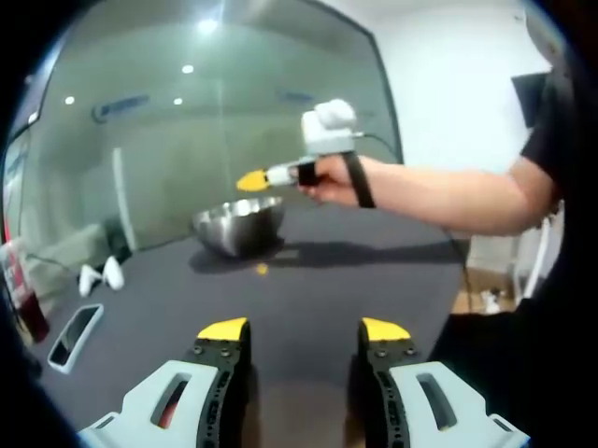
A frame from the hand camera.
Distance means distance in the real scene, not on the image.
A straight line from point (x=175, y=91) to point (x=266, y=277) would be 77 cm long.
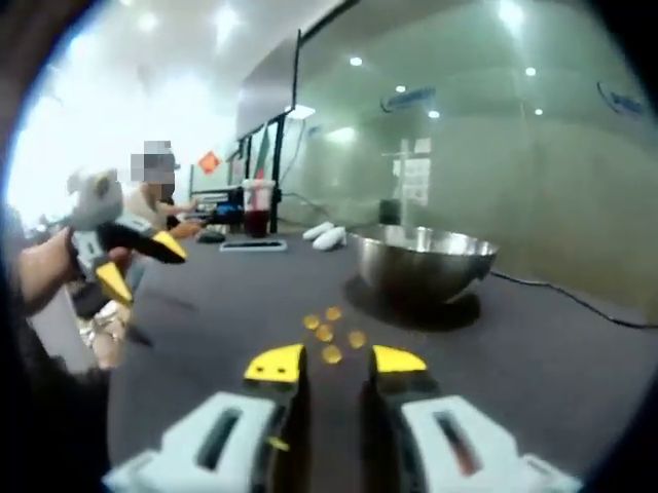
A straight line from point (x=250, y=297) to point (x=496, y=288) would be 42 cm long.
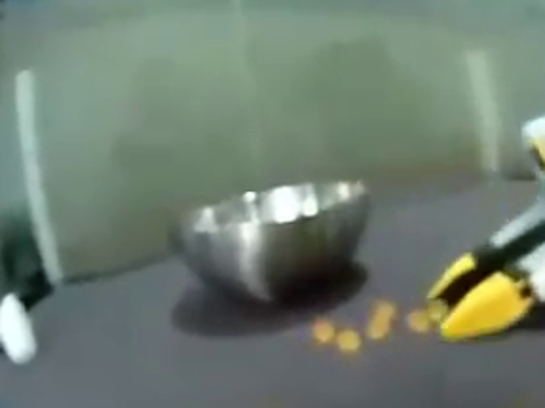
A straight line from point (x=506, y=133) to point (x=471, y=323) would be 93 cm long.
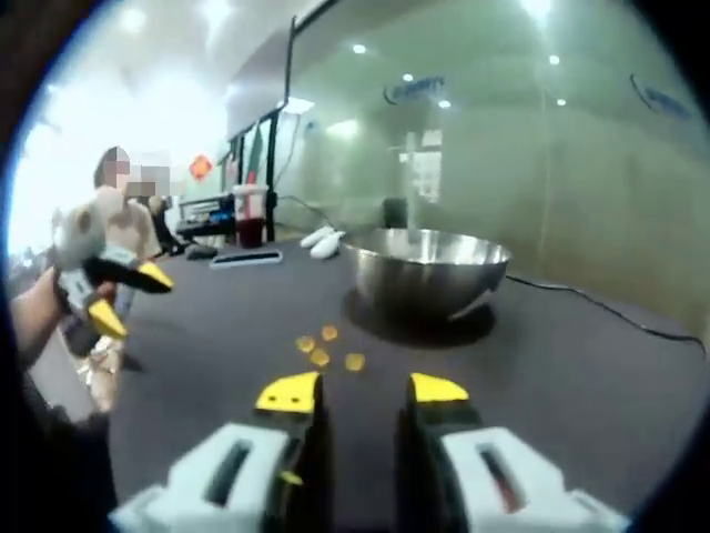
A straight line from point (x=202, y=342) to point (x=332, y=183) would be 95 cm long.
